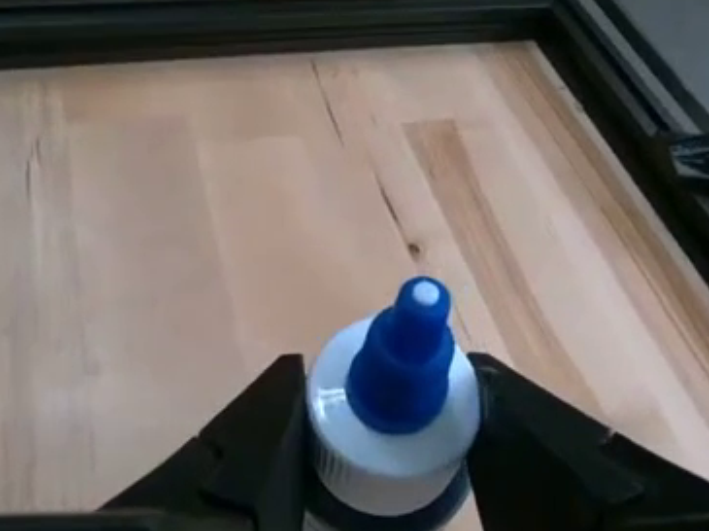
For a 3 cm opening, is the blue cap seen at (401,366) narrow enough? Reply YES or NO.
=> YES
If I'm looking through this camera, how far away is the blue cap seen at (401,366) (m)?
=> Somewhere near 0.082 m.
